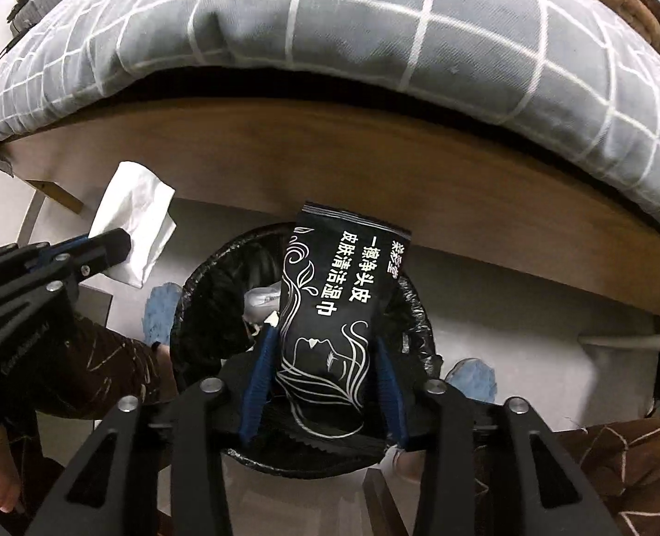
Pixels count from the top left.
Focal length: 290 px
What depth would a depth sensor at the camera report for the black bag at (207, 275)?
~11.8 inches.

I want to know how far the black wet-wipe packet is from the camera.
~4.8 inches.

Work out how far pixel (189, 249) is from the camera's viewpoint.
~22.5 inches.

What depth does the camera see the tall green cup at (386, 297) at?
I don't see the tall green cup anywhere in the frame.

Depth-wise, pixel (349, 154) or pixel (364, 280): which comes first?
Pixel (364, 280).

